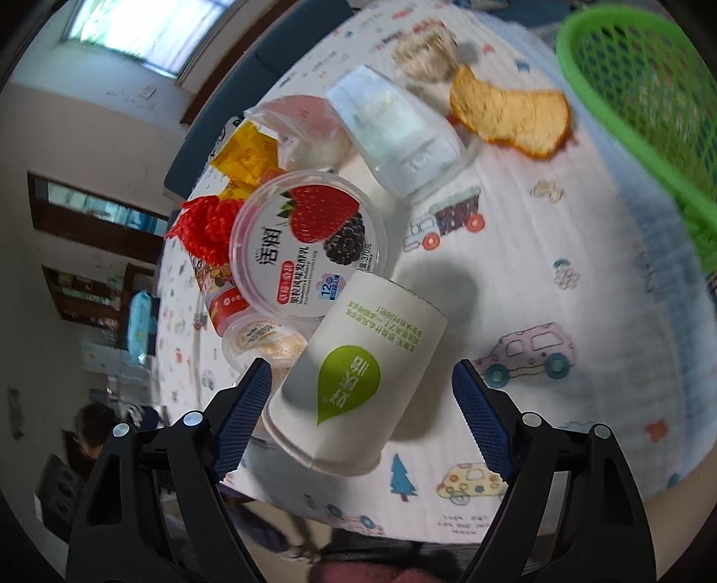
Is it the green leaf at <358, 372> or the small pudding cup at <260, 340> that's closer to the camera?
the green leaf
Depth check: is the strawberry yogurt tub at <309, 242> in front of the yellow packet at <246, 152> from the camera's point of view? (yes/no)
yes
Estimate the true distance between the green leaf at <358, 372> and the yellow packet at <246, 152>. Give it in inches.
8.3in
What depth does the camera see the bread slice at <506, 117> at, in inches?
5.1in
